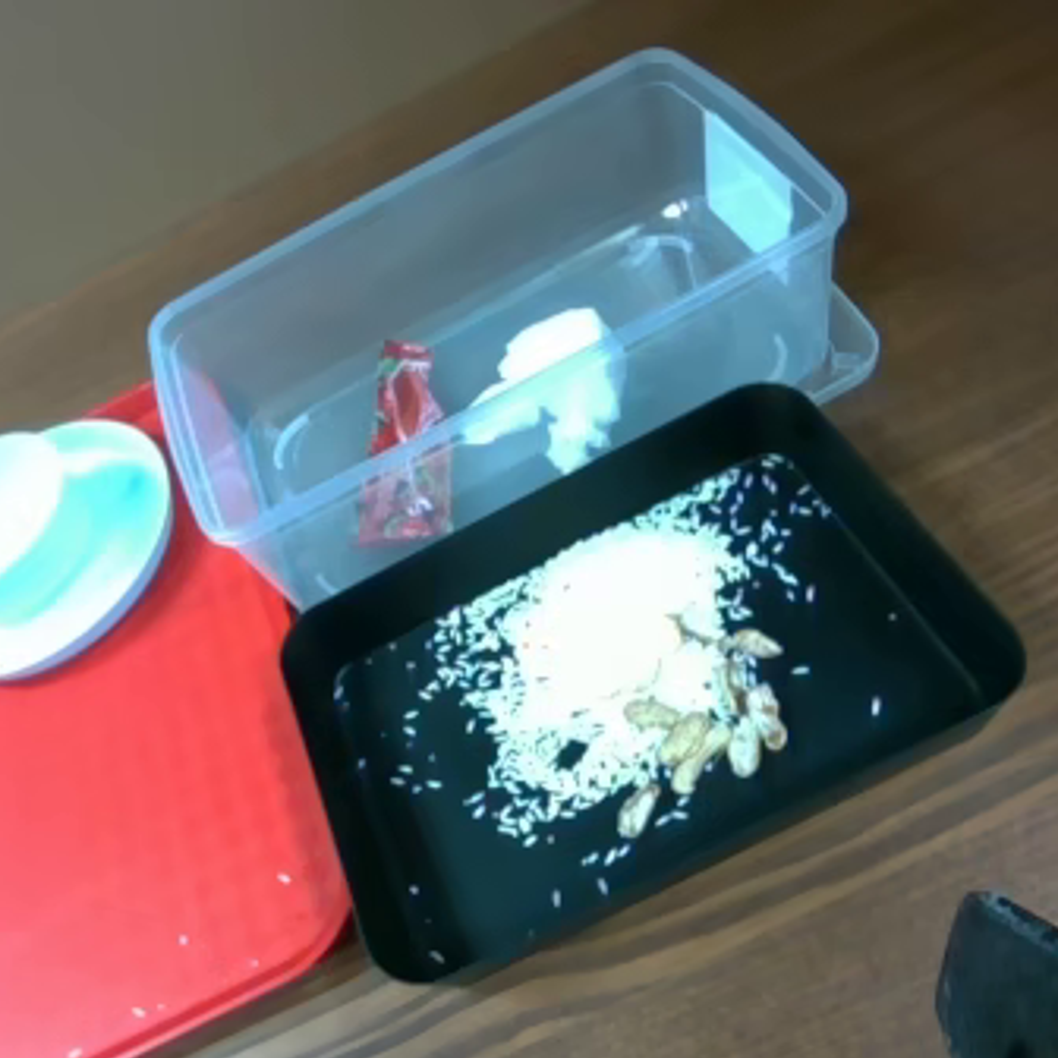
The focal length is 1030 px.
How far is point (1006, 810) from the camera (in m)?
0.37
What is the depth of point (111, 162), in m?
0.74
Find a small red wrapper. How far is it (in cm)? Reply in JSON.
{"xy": [407, 499], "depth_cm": 45.9}
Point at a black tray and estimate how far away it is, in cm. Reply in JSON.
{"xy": [883, 618], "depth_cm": 42.6}
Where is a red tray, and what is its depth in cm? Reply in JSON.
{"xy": [92, 798], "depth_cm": 50.8}
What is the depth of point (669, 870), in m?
0.39
